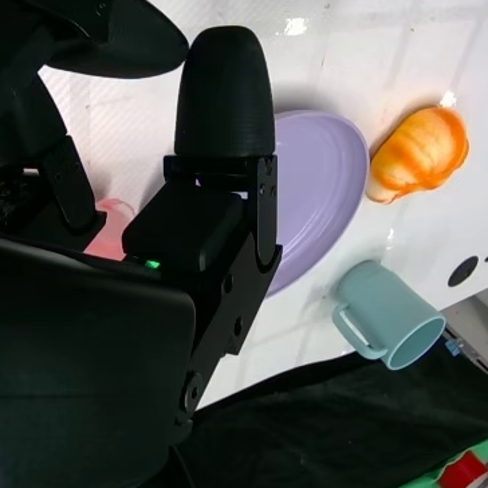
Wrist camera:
Q1. Along whichever side is longest, how long is the pumpkin plush in cm? Leave out the unit.
A1. 10.8

Q2. What's the distance between the pumpkin plush at (418, 153) and the plate at (318, 180) in cm? Leave out the unit.
A2. 9.0

